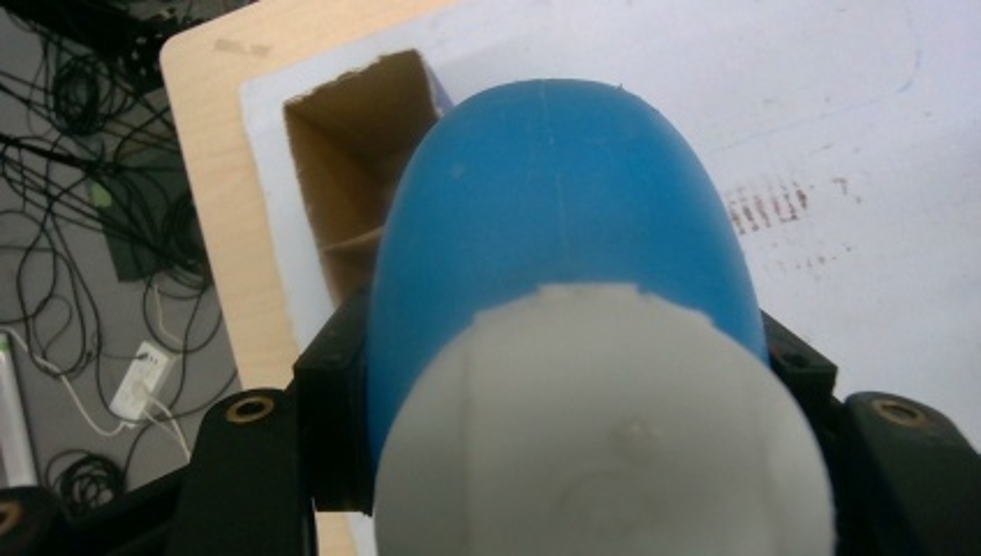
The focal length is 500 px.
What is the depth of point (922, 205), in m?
0.41
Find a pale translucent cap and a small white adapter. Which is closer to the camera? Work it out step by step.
Pale translucent cap: pixel (600, 434), depth ≈ 5.9 cm
Small white adapter: pixel (151, 364), depth ≈ 127.4 cm
Depths: 5.9 < 127.4
Closer to the camera: pale translucent cap
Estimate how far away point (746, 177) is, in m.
0.43
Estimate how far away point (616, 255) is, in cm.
7.6
